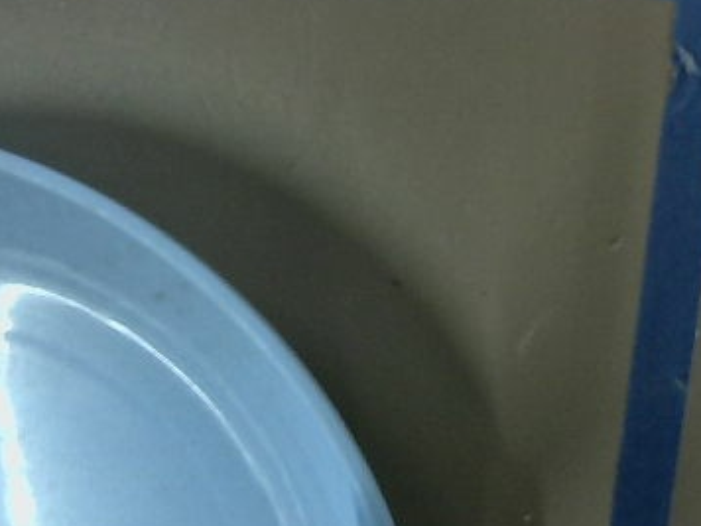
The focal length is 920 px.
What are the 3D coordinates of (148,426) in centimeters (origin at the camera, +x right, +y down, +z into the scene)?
(-3.9, 3.2, 17.7)

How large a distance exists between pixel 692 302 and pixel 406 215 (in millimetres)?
51

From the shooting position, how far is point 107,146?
6.83 inches

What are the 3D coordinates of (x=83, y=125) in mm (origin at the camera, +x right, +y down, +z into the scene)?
(-50, -26, 174)

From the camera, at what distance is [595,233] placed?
0.520ft

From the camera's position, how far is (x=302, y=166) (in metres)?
0.167

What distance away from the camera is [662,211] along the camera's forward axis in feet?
0.511

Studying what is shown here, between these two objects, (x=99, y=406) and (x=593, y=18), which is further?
(x=99, y=406)

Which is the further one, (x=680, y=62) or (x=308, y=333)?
(x=308, y=333)

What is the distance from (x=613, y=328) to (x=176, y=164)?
85mm

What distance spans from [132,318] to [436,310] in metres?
0.057

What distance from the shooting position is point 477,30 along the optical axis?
0.514 ft

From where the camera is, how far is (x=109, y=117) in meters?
0.172

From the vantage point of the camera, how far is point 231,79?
0.167 m

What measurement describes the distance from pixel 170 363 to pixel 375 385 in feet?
0.128

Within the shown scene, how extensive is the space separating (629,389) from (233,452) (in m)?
0.074

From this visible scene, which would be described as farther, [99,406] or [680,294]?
[99,406]

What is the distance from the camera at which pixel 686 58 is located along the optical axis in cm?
15.0

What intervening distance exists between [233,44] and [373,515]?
0.087 meters

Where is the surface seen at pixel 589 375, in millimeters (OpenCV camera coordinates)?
(43, 20, 163)

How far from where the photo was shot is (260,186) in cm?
16.9
